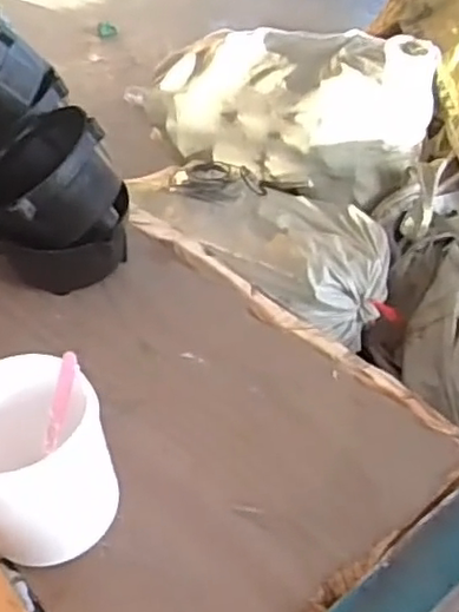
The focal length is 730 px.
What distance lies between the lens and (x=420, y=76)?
1.572 m

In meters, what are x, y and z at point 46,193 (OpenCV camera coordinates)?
(-0.151, -0.093, 0.601)

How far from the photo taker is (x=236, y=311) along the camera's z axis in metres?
0.655

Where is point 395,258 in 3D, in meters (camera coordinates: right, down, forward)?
(0.364, -0.104, 1.602)

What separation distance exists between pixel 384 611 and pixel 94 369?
30.4 centimetres

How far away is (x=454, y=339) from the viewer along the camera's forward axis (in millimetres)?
1414

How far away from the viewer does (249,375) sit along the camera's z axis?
0.607 metres

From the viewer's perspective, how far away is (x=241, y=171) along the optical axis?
1682 mm

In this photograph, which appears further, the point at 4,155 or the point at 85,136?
the point at 4,155

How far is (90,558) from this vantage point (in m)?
0.487

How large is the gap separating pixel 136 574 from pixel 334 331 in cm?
100.4

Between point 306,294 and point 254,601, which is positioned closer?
point 254,601

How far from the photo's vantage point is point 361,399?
57.2cm

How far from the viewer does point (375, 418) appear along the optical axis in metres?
0.558

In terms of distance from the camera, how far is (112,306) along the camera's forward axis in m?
0.678

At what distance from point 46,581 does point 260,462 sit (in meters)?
0.169

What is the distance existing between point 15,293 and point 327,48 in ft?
4.097

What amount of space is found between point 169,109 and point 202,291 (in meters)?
1.316

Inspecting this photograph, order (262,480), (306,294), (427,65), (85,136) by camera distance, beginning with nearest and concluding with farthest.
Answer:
(262,480), (85,136), (306,294), (427,65)

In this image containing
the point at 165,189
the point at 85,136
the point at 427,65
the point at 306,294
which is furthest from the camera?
the point at 165,189

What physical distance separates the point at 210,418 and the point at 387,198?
116.0cm

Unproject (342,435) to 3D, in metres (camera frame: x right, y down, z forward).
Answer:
(0.085, 0.097, 0.551)
